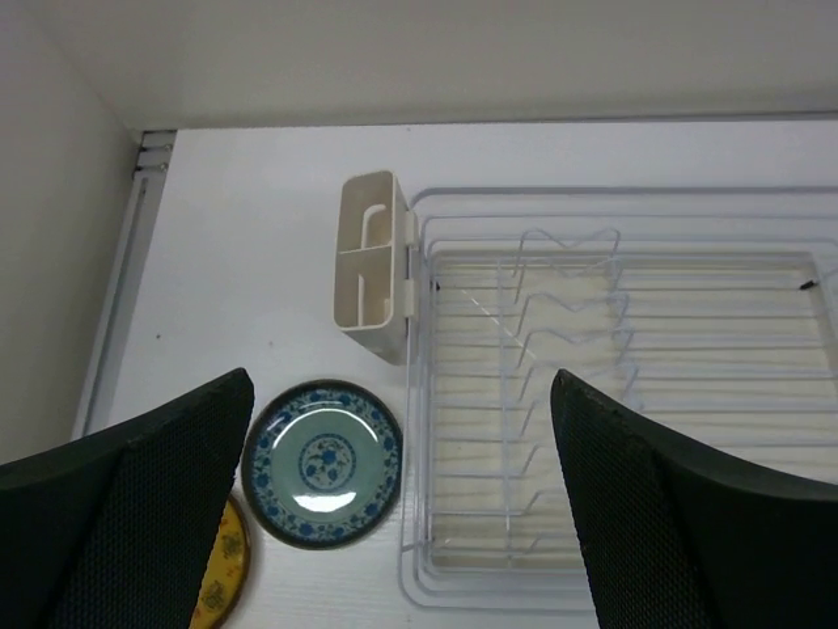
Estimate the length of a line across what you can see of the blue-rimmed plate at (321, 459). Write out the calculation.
Real size ≈ 14.9 cm
Edges: (322, 380), (322, 548)
Size in pixels = 548 − 380 = 168 px
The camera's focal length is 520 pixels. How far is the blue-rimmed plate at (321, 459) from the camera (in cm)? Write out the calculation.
Depth = focal length × real size / size in pixels = 520 × 14.9 / 168 = 46.1 cm
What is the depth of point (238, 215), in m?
0.583
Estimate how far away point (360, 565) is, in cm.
44.5
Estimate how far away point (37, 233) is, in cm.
50.3
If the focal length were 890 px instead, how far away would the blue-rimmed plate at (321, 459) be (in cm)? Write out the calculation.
Depth = focal length × real size / size in pixels = 890 × 14.9 / 168 = 78.9 cm
